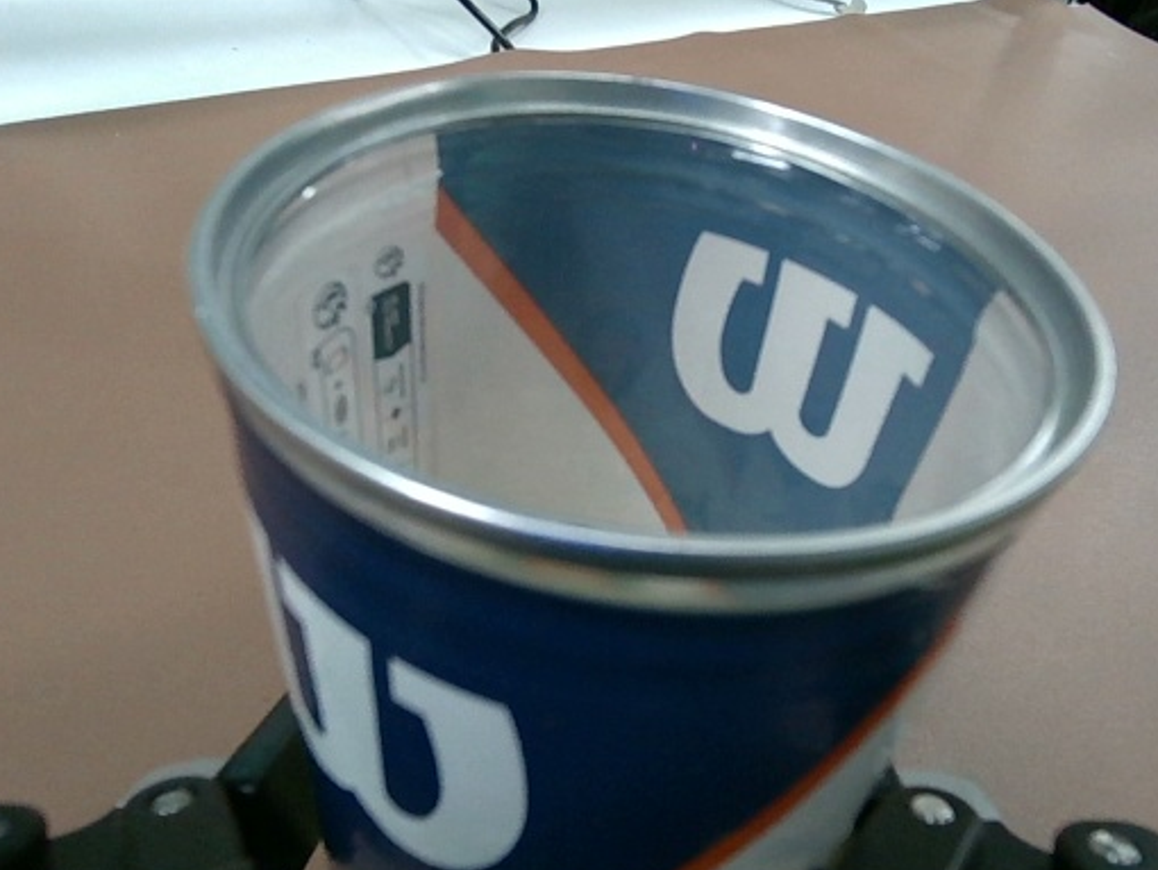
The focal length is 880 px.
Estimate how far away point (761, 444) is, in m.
0.149
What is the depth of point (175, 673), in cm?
25.8
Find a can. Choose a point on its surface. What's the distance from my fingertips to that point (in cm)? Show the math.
Where the fingertips would meet: pixel (578, 733), depth ≈ 16.4 cm
Can: pixel (655, 400), depth ≈ 15.5 cm
Forward = object depth - fingertip depth = 15.5 - 16.4 = -0.9 cm
Right of the fingertips ≈ 1.4 cm
Down from the fingertips ≈ -6.2 cm
Total distance = sqrt(forward^2 + right^2 + down^2) = sqrt((-0.9)^2 + 1.4^2 + (-6.2)^2) = 6.4 cm
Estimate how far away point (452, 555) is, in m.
0.072
